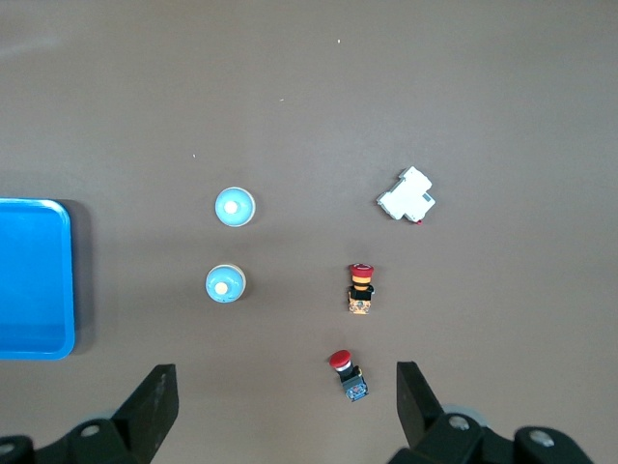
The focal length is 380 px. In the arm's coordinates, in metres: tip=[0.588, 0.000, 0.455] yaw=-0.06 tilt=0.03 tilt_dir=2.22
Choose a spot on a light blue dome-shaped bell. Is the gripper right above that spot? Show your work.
Light blue dome-shaped bell: pixel (235, 205)
Spot straight below the gripper: (307, 244)
Error right in the image ≈ -0.109 m
Error up in the image ≈ 0.067 m
Image right, in the arm's axes = (cos(yaw), sin(yaw)) = (cos(-0.06), sin(-0.06)) = (0.998, -0.060)
Image up, in the arm's axes = (-sin(yaw), cos(yaw)) = (0.060, 0.998)
Move = error right × image right + error up × image up = -0.109 × (0.998, -0.060) + 0.067 × (0.060, 0.998) = (-0.105, 0.073) m
Goal = tip + move = (0.588, 0.000) + (-0.105, 0.073) = (0.483, 0.073) m
Length of the move = √((-0.105)² + 0.073²) = 0.128 m
Lined up (within 0.02 m)? 0.128 ≥ 0.02, so no
